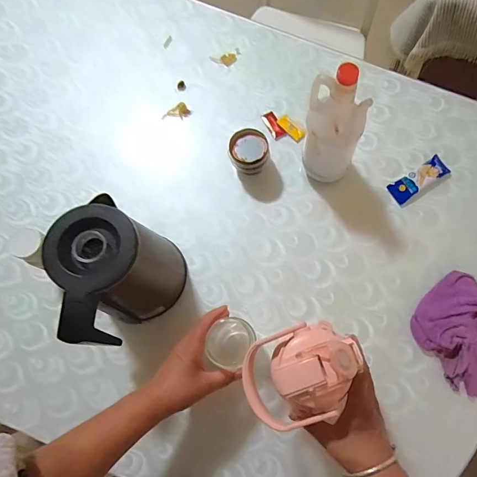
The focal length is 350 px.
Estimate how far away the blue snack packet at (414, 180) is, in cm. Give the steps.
Edge pixels: (391, 197), (444, 163)
Real size ≈ 11.4 cm
Apparent size = √((444 - 391)² + (197 - 163)²) = 63 px
Distance = focal length · real size / apparent size = 350 · 11.4 / 63 = 63.3 cm
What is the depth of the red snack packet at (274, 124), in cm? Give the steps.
Edge pixels: (266, 112), (281, 138)
Real size ≈ 5.6 cm
Apparent size = √((281 - 266)² + (138 - 112)²) = 30 px
Distance = focal length · real size / apparent size = 350 · 5.6 / 30 = 65.3 cm
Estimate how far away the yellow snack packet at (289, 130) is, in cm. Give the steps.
Edge pixels: (278, 117), (303, 138)
Real size ≈ 6.2 cm
Apparent size = √((303 - 278)² + (138 - 117)²) = 33 px
Distance = focal length · real size / apparent size = 350 · 6.2 / 33 = 65.8 cm
